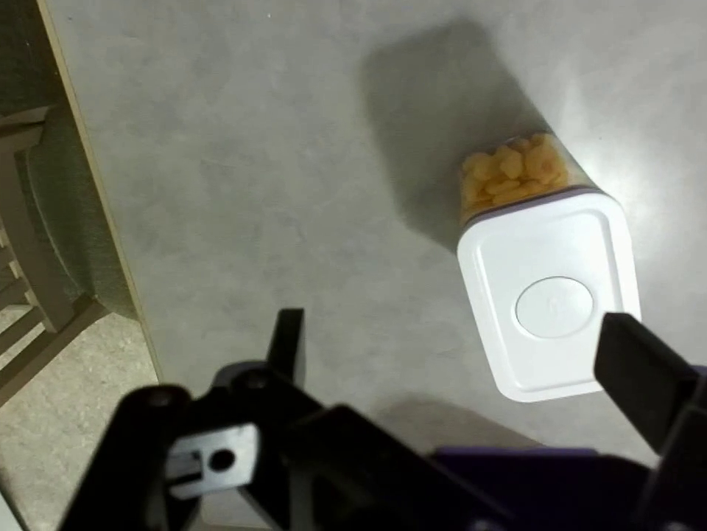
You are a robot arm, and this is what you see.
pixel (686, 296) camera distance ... 54 centimeters
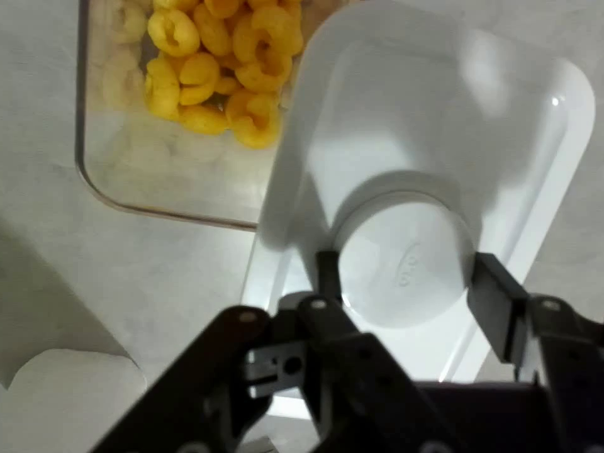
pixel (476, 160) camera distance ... 16 centimeters
